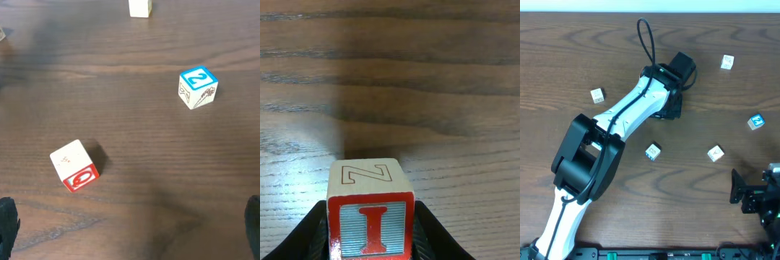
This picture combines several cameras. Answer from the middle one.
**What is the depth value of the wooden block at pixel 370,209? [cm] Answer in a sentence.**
The distance from the camera to the wooden block at pixel 370,209 is 7.8 centimeters.

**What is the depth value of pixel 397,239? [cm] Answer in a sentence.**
The distance from the camera to pixel 397,239 is 8.3 centimeters.

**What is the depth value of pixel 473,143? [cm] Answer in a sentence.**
The distance from the camera to pixel 473,143 is 12.2 centimeters.

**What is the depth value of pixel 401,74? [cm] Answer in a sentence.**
The distance from the camera to pixel 401,74 is 11.0 centimeters.

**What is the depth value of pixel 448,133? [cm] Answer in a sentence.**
The distance from the camera to pixel 448,133 is 12.0 centimeters.

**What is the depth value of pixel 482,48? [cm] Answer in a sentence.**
The distance from the camera to pixel 482,48 is 11.0 centimeters.

